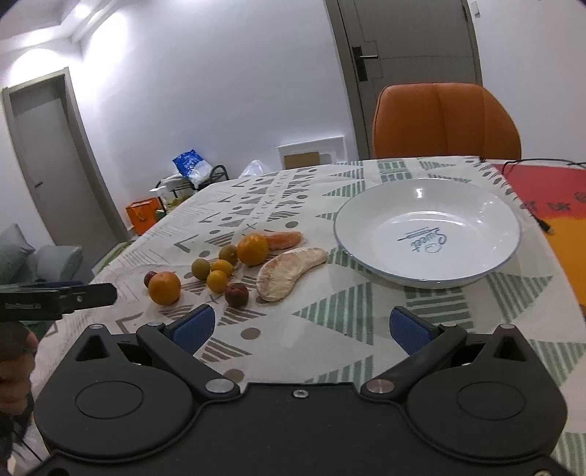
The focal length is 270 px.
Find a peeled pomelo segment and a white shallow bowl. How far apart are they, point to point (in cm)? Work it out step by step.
Peeled pomelo segment: at (277, 276), depth ≈ 28.2 cm
White shallow bowl: at (418, 232), depth ≈ 30.4 cm
Offset in the image plane ≈ 17.0 cm
Depth offset = 30.4 − 28.2 = 2.2 cm
Total distance = √(offset in the image plane² + depth offset²) = √(17.0² + 2.2²) = 17.1 cm
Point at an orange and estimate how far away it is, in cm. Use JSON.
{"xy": [163, 285], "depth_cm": 28.9}
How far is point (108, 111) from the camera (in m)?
1.938
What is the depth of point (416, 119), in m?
0.695
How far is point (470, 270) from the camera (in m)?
0.225
